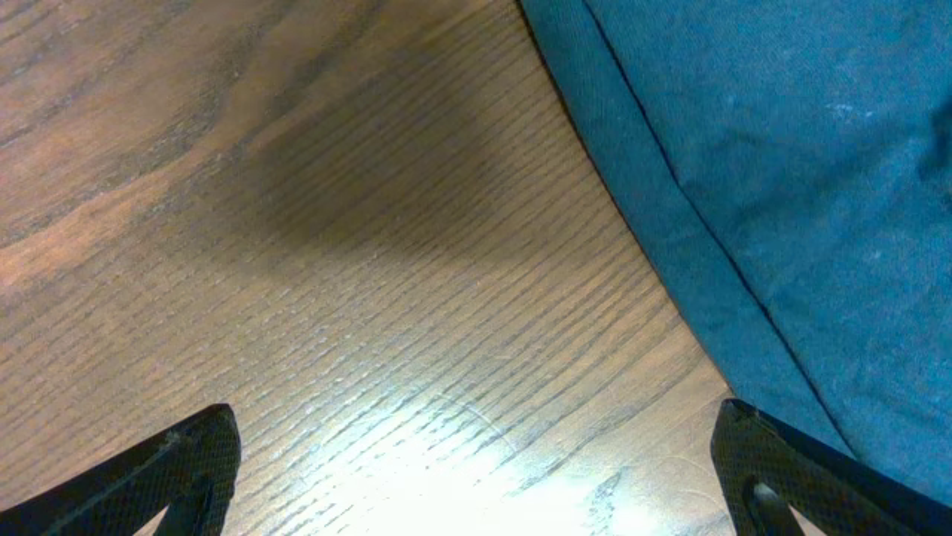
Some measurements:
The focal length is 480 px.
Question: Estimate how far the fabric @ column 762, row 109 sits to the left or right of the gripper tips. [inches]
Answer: Right: 4.3 in

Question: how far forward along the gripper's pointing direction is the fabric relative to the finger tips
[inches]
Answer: 4.7 in

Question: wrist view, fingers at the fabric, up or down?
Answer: Up

